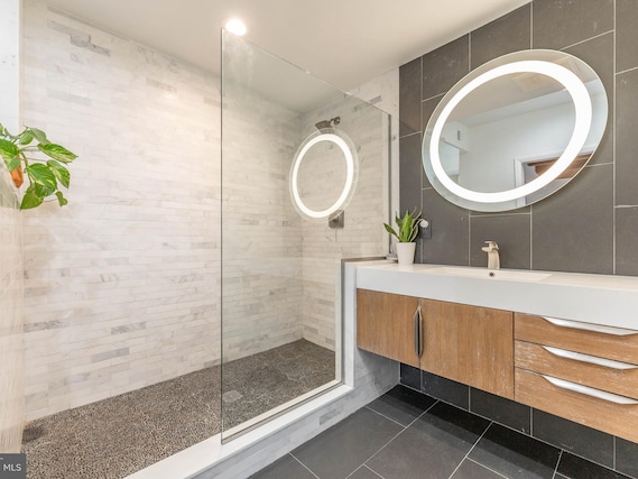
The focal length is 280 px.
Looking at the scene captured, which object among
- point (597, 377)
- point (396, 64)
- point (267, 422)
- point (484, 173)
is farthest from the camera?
point (396, 64)

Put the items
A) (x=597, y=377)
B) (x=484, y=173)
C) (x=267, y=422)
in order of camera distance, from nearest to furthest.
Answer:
(x=597, y=377) → (x=267, y=422) → (x=484, y=173)

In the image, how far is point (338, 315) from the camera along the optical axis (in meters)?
1.95

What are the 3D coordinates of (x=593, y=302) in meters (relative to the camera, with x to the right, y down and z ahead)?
(1.02, 0.24, 1.10)

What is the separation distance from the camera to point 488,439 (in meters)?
1.58

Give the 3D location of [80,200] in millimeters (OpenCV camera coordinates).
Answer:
(-1540, -252, 1730)

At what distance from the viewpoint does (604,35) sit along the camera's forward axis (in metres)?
1.47

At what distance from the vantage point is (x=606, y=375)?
1.09 metres

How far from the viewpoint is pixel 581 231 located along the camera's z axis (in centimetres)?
152

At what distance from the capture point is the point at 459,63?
1928 millimetres

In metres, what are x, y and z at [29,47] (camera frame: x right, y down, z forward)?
(-1.69, -1.12, 1.56)

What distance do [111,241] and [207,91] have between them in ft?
4.76

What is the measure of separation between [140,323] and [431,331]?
196cm

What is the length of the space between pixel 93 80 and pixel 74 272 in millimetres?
1266

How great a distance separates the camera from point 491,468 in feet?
4.53

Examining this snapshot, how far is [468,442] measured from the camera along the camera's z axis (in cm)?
156

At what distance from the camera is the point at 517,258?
1716mm

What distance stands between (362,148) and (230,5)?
4.03 ft

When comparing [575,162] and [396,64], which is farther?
[396,64]

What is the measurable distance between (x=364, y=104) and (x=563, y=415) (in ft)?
7.00

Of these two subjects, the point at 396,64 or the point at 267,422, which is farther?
the point at 396,64

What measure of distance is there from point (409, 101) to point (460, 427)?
7.28ft
